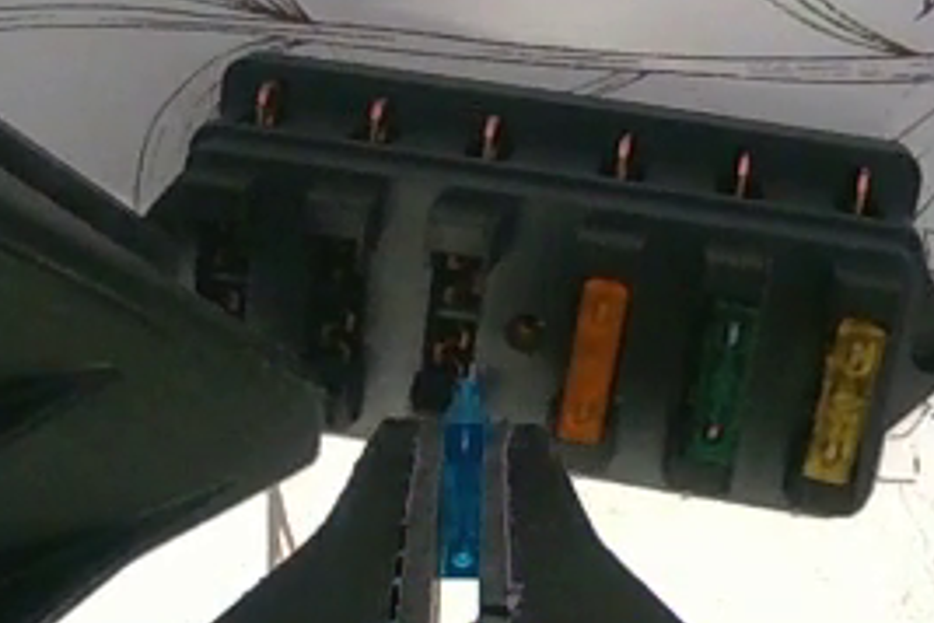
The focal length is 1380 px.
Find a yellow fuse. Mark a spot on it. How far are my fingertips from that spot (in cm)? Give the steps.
Where the fingertips would meet: pixel (423, 458), depth ≈ 14.9 cm
Yellow fuse: pixel (858, 351), depth ≈ 16.3 cm
Forward = object depth - fingertip depth = 16.3 - 14.9 = 1.4 cm
Right of the fingertips ≈ 5.1 cm
Down from the fingertips ≈ -1.1 cm
Distance = √(forward² + right² + down²) = √(1.4² + 5.1² + (-1.1)²) = 5.4 cm
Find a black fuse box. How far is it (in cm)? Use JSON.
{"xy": [687, 292], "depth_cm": 16.9}
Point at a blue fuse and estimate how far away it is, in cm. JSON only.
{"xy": [470, 491], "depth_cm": 12.0}
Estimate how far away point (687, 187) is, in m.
0.175
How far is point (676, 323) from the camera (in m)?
0.170
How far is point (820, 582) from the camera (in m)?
0.203
